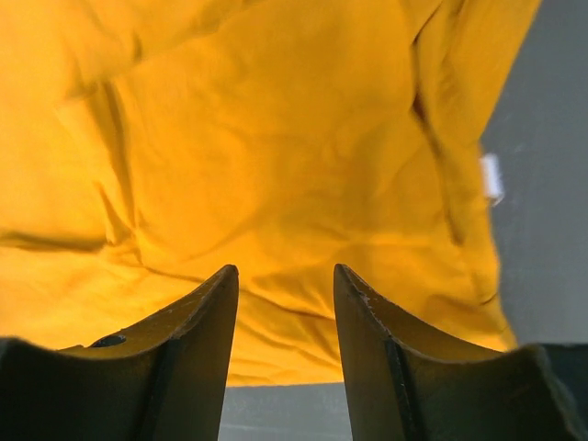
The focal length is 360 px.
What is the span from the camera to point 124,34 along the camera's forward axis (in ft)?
0.497

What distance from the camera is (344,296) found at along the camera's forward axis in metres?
0.118

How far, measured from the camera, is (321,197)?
6.39 inches

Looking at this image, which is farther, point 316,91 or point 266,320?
point 266,320

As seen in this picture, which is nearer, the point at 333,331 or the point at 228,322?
the point at 228,322

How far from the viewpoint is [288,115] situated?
0.150 metres

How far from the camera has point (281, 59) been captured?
0.466ft

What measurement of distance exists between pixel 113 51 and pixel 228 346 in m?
0.134

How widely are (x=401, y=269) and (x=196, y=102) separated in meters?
0.120

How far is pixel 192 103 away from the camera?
0.157 metres

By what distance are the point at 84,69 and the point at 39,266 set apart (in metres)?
0.122

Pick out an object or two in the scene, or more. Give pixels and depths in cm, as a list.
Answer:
- small white tag [491, 177]: 15.0 cm

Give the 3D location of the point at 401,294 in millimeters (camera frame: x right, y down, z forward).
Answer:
(50, 33, 169)

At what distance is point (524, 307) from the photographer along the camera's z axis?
17.3 centimetres

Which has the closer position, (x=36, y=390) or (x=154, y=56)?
(x=36, y=390)

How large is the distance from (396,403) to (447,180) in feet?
0.371

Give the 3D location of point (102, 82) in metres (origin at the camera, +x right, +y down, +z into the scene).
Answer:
(-0.087, -0.064, 0.162)

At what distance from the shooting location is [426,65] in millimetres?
136
